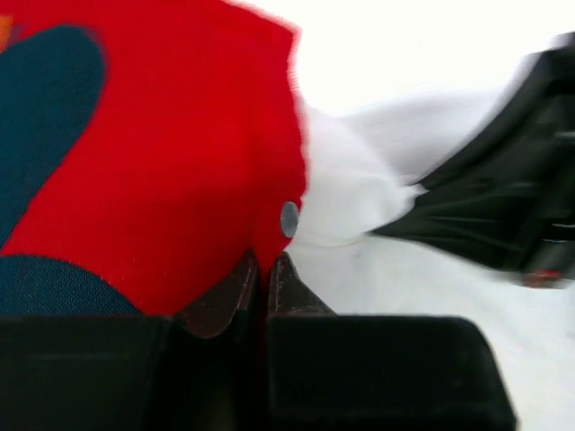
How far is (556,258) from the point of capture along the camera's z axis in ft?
0.522

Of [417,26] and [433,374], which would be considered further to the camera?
[417,26]

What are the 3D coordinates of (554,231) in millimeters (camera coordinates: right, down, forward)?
(120, 5, 152)

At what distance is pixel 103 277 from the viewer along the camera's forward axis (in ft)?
0.493

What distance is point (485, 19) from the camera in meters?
0.328

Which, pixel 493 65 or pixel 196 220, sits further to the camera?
pixel 493 65

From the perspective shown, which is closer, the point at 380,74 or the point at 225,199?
the point at 225,199

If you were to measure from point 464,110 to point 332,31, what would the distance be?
0.146m

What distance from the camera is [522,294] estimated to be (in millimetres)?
213

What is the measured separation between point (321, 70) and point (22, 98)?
228 mm

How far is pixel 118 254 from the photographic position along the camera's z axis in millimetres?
154

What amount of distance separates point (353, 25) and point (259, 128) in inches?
7.90

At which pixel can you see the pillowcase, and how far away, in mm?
[171,144], 172 mm

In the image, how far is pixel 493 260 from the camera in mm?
190

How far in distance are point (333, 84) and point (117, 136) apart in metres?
0.209

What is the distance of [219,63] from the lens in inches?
7.51

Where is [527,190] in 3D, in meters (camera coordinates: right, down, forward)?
(0.105, -0.012, 0.148)

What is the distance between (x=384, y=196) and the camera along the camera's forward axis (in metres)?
0.198
